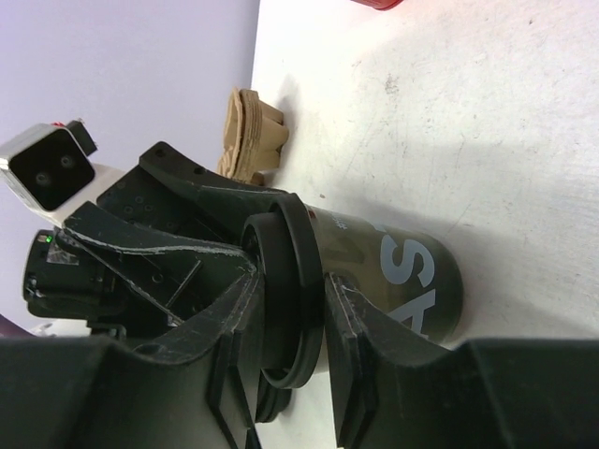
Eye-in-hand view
Input: Could you estimate how far the brown cup carrier is from the fingertips of the gripper?
Output: about 31.5 cm
